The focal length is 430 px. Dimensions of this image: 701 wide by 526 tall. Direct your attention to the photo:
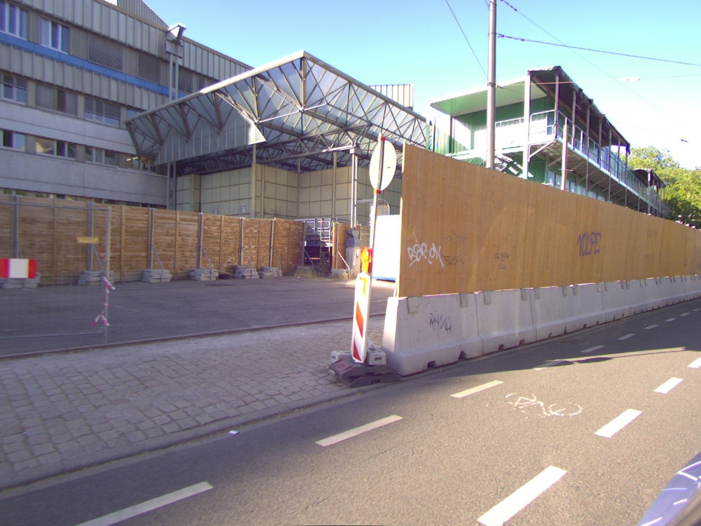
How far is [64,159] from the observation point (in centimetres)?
2515

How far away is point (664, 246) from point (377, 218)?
1445cm

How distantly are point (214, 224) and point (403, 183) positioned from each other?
1321 cm

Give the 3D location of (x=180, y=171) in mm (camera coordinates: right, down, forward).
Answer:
(-11790, -6087, 29895)

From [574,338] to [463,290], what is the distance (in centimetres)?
374

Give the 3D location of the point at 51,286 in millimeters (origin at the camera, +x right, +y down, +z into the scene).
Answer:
(-8569, 633, 12300)

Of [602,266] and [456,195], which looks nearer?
[456,195]

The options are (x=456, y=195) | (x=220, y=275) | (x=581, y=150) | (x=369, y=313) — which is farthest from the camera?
(x=581, y=150)

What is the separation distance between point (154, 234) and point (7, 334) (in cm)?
952

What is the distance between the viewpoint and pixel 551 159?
1983cm

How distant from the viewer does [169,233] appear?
16.0 meters

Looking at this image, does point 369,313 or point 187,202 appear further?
point 187,202

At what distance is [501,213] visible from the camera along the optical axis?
25.1ft

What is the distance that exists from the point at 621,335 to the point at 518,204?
4.00 meters

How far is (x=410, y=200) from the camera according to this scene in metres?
5.95

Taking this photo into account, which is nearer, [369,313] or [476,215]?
[369,313]

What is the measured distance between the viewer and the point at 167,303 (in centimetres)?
1021

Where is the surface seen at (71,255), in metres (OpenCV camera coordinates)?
(-8.68, -0.22, 13.37)

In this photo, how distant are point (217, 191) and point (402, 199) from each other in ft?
78.4

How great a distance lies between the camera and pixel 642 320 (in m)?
11.6

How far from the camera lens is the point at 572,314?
9782mm

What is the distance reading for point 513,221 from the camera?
26.1ft

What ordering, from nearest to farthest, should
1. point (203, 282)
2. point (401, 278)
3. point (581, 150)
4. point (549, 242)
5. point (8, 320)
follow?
point (401, 278)
point (8, 320)
point (549, 242)
point (203, 282)
point (581, 150)
